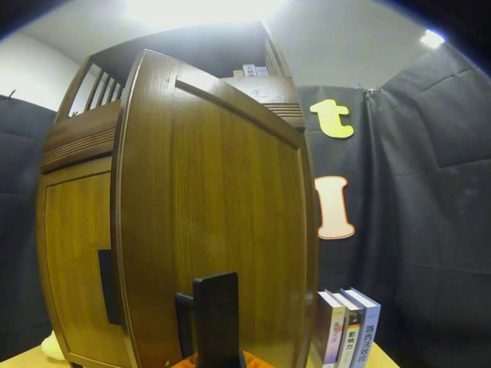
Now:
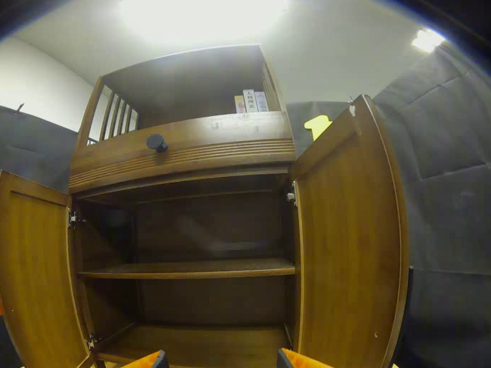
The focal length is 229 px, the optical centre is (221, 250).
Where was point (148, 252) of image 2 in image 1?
hidden
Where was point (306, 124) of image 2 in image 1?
[312, 108]
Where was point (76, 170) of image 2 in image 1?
[50, 146]
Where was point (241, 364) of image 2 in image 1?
hidden
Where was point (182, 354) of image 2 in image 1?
hidden
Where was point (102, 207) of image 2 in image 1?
hidden
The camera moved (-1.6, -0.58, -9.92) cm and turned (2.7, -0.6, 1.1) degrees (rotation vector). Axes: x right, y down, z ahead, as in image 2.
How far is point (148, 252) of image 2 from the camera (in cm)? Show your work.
Match in image 1: hidden, so can't triangulate
Depth ≈ 82.2 cm
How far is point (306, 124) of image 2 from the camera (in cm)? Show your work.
Match in image 1: (312, 108)
Lens distortion: too large to triangulate
Depth ≈ 103.3 cm
